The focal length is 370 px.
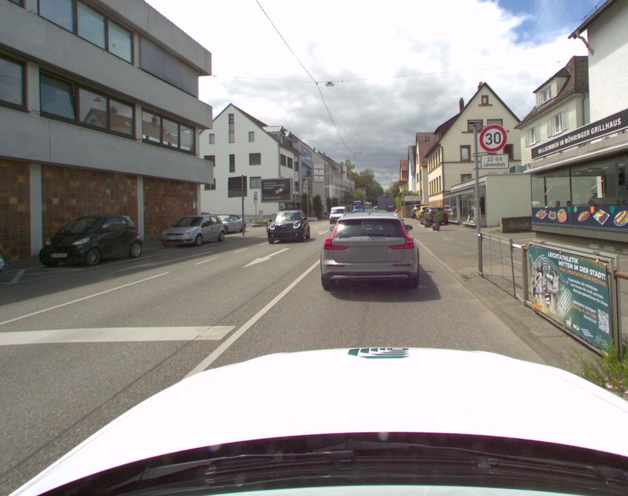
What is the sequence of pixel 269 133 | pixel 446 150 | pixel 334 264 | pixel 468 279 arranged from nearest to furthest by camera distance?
1. pixel 334 264
2. pixel 468 279
3. pixel 446 150
4. pixel 269 133

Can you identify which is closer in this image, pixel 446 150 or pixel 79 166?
pixel 79 166

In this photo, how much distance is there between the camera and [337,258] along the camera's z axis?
6484mm

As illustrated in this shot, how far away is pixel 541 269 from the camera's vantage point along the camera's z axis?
172 inches

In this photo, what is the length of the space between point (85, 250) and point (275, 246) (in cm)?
673

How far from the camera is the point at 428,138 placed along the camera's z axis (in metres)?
53.1

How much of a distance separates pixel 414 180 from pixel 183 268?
6064 centimetres

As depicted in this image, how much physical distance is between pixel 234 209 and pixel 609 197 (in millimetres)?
46632

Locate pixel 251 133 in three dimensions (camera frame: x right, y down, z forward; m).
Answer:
(-8.24, -15.62, 52.02)

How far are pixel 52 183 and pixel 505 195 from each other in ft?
70.3

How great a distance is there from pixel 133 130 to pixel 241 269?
44.2 ft

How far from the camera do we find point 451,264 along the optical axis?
9.30 m

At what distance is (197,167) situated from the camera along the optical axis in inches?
946

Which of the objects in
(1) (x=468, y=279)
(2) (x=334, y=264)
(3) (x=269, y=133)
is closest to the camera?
(2) (x=334, y=264)

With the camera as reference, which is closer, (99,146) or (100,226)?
(100,226)

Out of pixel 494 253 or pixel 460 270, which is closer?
pixel 460 270

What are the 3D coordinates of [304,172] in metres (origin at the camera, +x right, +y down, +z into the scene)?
(-1.21, -12.20, 60.73)

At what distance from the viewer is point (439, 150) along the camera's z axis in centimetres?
3559

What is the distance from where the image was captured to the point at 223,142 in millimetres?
53014

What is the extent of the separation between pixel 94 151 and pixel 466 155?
3045 centimetres

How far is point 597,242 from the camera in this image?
9862mm

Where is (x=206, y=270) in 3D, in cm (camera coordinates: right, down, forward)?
(-274, 53, 1056)

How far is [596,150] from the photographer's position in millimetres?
9149
